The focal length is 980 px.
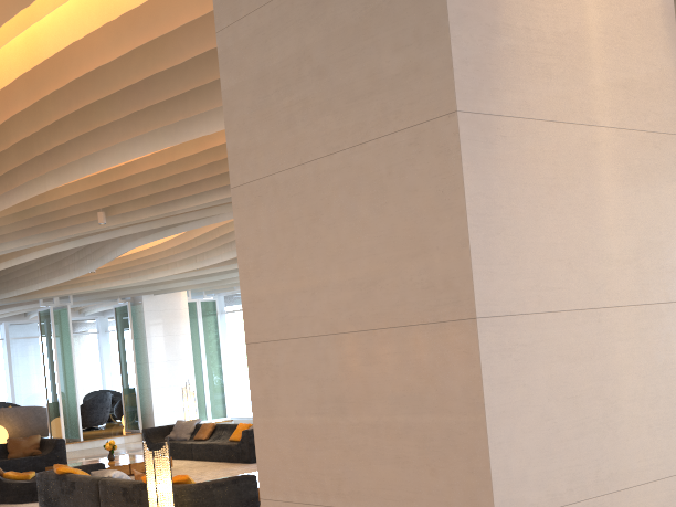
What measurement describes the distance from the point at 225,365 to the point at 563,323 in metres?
22.8

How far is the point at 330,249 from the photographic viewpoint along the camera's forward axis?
11.4ft

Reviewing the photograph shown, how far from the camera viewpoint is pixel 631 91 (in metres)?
3.61

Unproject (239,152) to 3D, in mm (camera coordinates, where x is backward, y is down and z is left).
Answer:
(-3912, -392, 390)

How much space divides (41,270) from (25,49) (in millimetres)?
11830

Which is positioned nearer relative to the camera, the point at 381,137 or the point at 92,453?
the point at 381,137

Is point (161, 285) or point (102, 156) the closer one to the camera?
point (102, 156)

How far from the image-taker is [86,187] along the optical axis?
1096 centimetres

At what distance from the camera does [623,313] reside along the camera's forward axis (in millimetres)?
3423

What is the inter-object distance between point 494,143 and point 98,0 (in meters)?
3.81

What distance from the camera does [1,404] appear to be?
1060 inches

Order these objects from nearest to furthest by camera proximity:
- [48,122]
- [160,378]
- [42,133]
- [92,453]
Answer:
[48,122], [42,133], [92,453], [160,378]

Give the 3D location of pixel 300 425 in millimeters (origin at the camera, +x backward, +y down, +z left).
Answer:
(-3629, 645, 139)

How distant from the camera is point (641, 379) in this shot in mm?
3445

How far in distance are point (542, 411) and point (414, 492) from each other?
1.61 ft

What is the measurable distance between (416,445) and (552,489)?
45 cm

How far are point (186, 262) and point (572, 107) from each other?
49.2 feet

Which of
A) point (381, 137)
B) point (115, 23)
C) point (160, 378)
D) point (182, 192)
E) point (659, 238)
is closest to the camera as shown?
point (381, 137)

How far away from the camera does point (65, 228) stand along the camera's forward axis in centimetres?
1206

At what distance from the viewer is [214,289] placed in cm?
2517

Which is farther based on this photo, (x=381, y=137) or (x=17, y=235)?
(x=17, y=235)

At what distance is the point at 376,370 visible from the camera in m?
3.30

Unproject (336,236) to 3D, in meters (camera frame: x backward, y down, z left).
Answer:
(-3.45, -0.06, 0.01)
